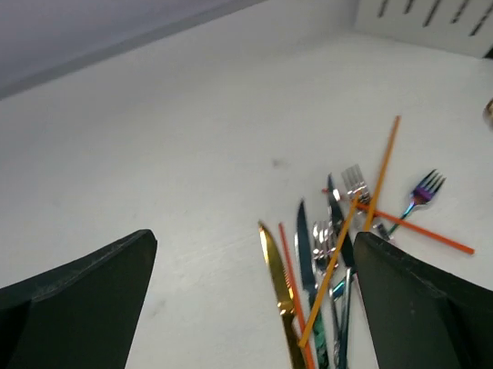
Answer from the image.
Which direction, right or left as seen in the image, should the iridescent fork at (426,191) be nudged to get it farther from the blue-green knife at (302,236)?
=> right
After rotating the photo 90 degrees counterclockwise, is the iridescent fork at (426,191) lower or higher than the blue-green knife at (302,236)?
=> higher
